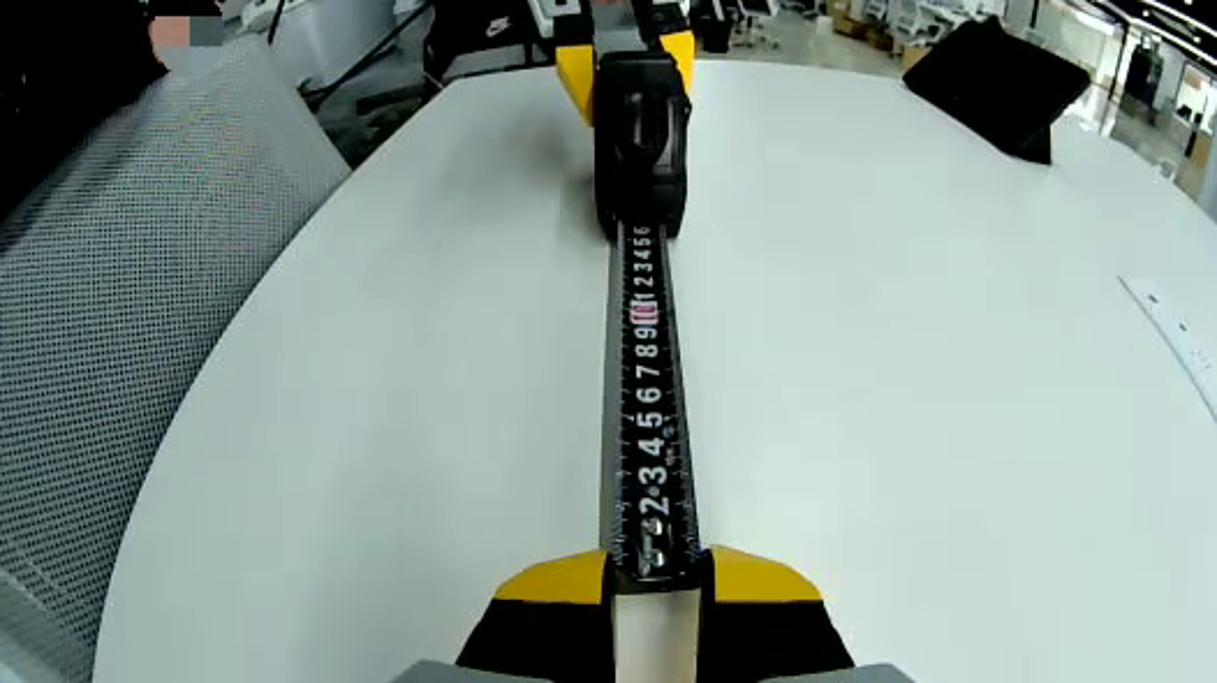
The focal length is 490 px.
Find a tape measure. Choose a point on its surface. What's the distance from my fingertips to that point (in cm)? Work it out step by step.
Where the fingertips would meet: at (675, 534), depth ≈ 12.5 cm
Tape measure: at (655, 517), depth ≈ 12.3 cm
Ahead = object depth − fingertip depth = 12.3 − 12.5 = -0.2 cm
Right of the fingertips ≈ -0.5 cm
Down from the fingertips ≈ -0.7 cm
Straight-line distance = √(ahead² + right² + down²) = √((-0.2)² + (-0.5)² + (-0.7)²) = 0.9 cm
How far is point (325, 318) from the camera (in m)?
0.203
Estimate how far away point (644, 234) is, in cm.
22.8
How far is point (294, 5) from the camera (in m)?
0.758
